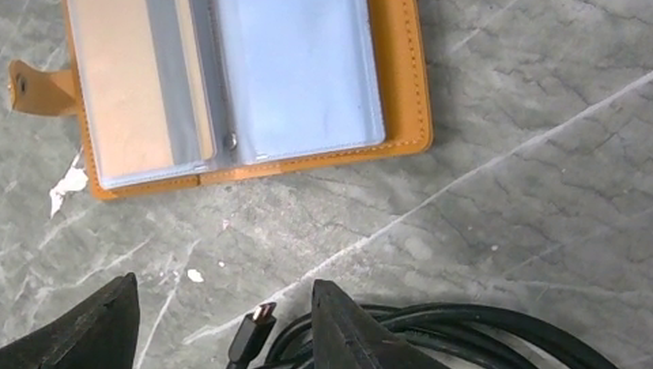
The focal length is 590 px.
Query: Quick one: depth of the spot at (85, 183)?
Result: 27.4 centimeters.
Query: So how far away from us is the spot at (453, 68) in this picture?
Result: 20.9 centimeters.
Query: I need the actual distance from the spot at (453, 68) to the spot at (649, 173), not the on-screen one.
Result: 6.7 centimeters.
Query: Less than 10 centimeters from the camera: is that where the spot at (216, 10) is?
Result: No.
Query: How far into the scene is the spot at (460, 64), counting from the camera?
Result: 20.8 centimeters.
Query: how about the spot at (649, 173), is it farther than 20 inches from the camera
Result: No.
